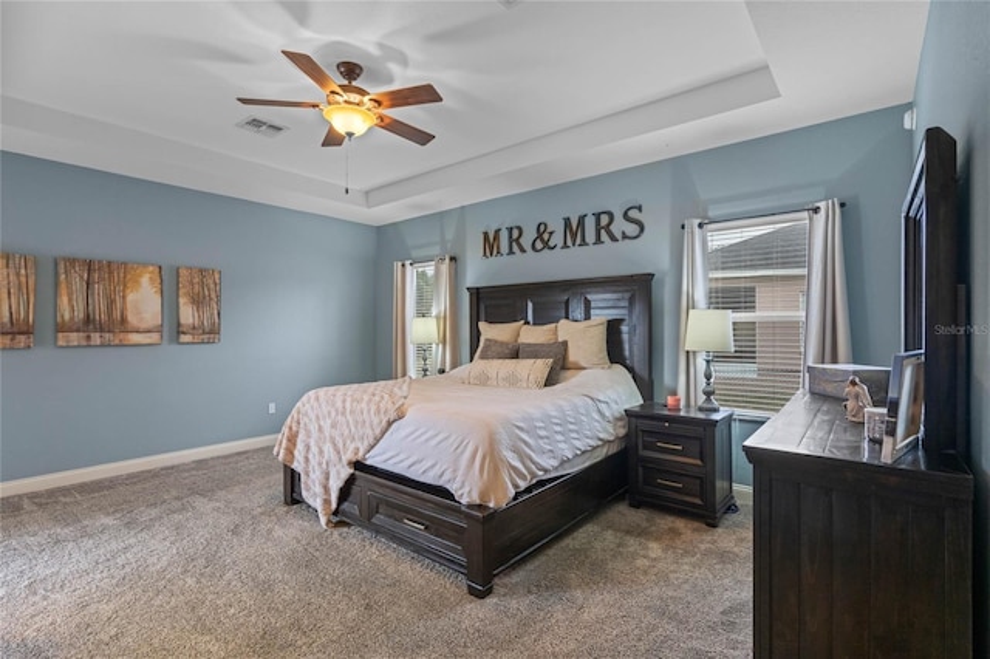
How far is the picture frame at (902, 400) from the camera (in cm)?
129.2
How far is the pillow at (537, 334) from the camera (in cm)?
426.2
